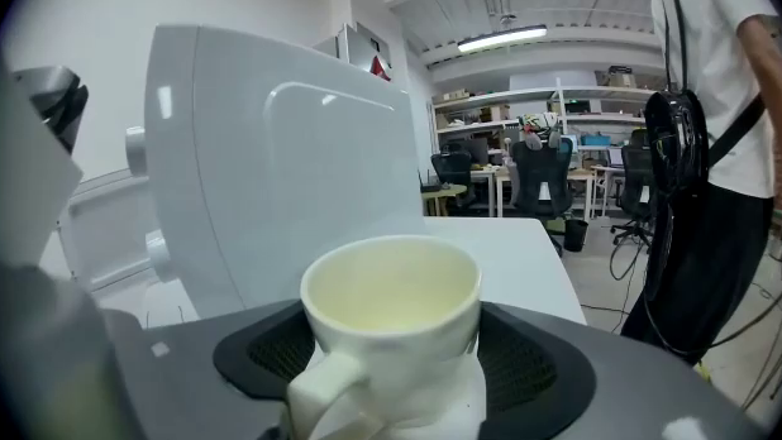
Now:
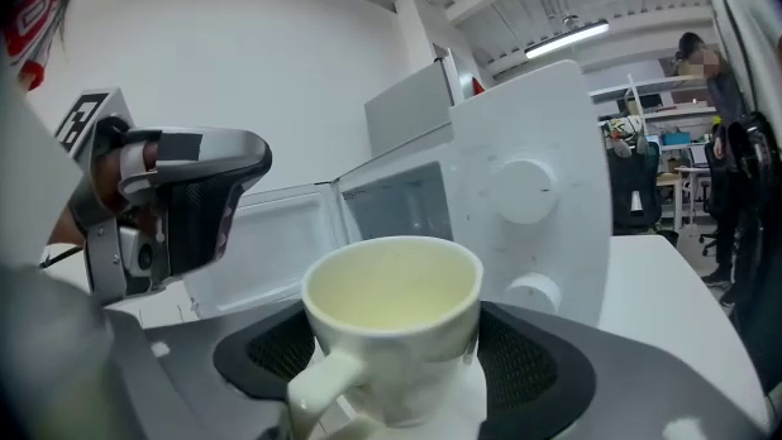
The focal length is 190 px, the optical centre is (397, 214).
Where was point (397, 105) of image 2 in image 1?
hidden
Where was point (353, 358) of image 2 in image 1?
on the gripper
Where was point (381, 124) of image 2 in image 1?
hidden
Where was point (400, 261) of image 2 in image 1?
moved
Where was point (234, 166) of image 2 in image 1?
moved
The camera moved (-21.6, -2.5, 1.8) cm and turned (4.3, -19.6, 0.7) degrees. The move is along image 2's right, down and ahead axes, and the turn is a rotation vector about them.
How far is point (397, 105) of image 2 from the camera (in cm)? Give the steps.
In image 1: hidden, so can't triangulate
Depth ≈ 82.2 cm
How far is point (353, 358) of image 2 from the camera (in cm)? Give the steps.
In image 1: it moves with the camera, so can't triangulate
Depth ≈ 5.3 cm
